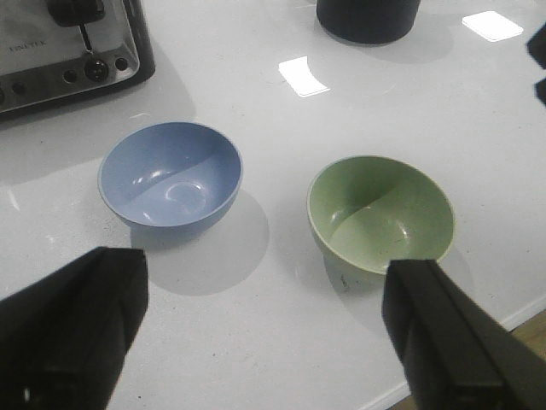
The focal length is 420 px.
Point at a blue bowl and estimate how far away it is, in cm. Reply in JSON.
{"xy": [173, 174], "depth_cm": 45.8}
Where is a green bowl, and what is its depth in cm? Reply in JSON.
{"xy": [376, 211], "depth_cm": 43.5}
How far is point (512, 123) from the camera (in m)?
0.553
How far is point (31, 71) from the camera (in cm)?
47.8
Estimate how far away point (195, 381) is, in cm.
33.4
